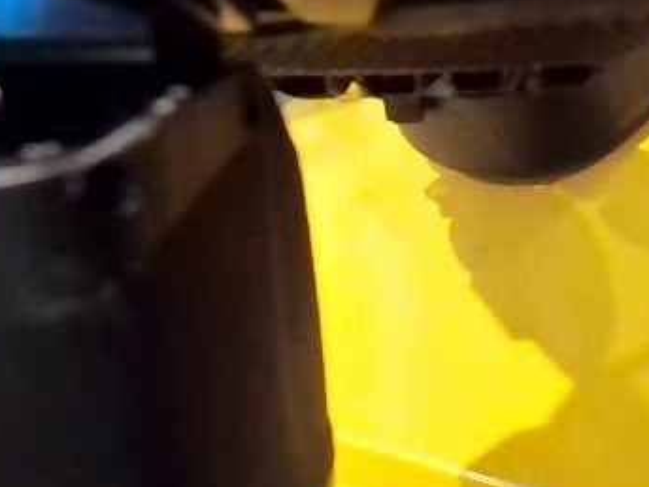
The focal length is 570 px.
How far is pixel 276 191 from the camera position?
67 millimetres

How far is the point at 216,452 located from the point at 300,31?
4.3 centimetres

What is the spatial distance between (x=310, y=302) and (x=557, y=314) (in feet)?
0.309

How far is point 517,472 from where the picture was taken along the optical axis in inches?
4.71

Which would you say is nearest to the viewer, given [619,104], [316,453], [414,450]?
[316,453]

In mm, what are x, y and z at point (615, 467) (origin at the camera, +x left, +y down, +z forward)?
(-56, 43, 109)

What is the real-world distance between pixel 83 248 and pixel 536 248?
0.149 m

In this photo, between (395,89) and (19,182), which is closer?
(19,182)

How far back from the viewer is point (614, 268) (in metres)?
0.147

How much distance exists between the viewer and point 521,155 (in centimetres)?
18.5

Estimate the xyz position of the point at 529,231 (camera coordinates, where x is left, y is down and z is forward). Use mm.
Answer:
(-66, -4, 178)

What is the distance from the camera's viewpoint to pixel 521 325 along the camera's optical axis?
0.493ft

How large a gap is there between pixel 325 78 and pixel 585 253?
10.8 cm

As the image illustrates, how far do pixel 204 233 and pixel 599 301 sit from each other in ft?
0.396

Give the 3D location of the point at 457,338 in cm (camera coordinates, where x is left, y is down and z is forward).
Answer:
(-3.8, 2.7, 16.0)

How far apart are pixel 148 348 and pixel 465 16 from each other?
0.147 feet

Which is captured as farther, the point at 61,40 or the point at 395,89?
the point at 395,89

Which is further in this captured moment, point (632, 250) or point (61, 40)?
point (632, 250)

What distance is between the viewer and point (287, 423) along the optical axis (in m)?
0.069

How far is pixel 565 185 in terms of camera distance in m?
0.176

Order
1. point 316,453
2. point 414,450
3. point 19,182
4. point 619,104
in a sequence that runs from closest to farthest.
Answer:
point 19,182, point 316,453, point 414,450, point 619,104

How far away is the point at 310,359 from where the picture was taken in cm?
7.7

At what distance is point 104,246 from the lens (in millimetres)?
47
